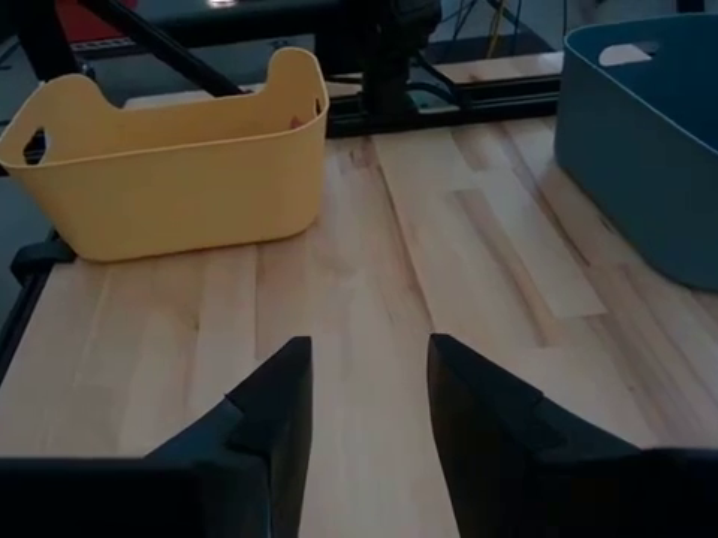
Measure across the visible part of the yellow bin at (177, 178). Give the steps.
Physical size ≈ 24.6 cm
Opposite edges: (13, 177), (324, 139)
Size in the image = √((324 − 13)² + (177 − 139)²) = 313 px
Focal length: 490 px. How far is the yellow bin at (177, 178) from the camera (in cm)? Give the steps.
Distance = focal length × physical size ÷ size in the image = 490 × 24.6 ÷ 313 = 38.5 cm
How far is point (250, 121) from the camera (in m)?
0.531
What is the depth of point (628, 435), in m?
0.303
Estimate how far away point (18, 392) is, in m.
0.362
